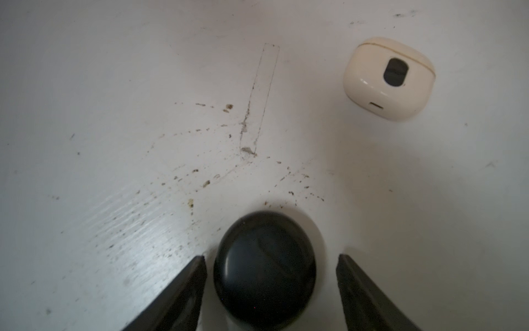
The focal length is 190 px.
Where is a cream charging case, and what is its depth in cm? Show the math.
Pixel: (390, 74)
Edge pixels: (350, 59), (428, 97)
Size in the image = √((428 − 350)² + (97 − 59)²) = 87 px
Real size ≈ 5.2 cm
Distance from the camera = focal length × real size / size in the image = 190 × 5.2 / 87 = 11.4 cm
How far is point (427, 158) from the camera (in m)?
0.123
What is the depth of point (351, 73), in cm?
12.2
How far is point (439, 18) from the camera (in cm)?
15.9
